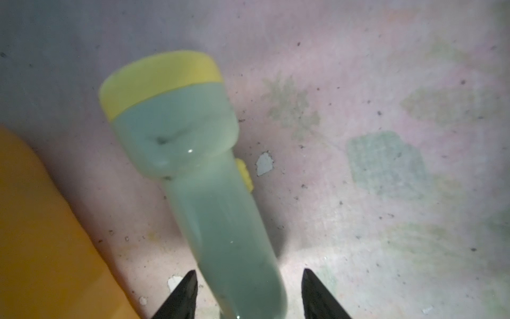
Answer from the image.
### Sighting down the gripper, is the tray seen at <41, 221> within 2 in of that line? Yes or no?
no

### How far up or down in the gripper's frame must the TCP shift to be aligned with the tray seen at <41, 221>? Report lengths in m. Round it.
0.02 up

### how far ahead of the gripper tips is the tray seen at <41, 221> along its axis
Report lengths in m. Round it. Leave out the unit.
0.01

